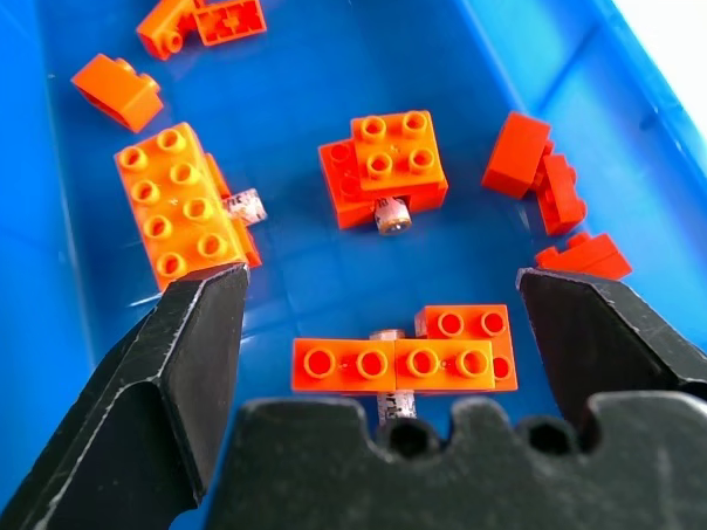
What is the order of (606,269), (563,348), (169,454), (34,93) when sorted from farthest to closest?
1. (34,93)
2. (606,269)
3. (563,348)
4. (169,454)

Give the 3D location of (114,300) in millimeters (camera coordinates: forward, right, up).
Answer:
(175, -92, -13)

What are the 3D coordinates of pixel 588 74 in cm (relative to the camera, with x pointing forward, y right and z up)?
(16.5, 8.5, 6.9)

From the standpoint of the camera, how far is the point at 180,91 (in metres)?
0.208

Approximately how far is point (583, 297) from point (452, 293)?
0.094m

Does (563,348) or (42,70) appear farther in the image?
(42,70)

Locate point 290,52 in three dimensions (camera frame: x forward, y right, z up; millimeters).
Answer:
(215, -29, 100)

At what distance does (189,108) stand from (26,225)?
0.273 ft

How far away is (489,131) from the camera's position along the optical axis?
196 mm

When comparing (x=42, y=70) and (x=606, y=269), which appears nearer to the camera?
(x=606, y=269)

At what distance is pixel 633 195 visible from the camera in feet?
0.525

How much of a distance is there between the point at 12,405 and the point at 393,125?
14.8 centimetres

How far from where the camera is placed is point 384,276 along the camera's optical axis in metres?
0.175

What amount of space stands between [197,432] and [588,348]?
6.4 centimetres

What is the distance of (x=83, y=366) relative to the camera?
16.0 cm

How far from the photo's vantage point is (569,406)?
8.3cm

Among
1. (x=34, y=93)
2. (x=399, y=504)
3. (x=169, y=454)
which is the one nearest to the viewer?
(x=399, y=504)

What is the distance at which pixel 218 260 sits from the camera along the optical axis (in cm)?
14.8

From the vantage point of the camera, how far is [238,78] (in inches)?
8.28

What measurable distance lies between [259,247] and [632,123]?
0.139 metres

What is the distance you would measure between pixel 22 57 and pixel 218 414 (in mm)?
206

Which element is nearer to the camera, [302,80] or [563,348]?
[563,348]

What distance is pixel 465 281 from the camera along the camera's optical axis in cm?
17.3
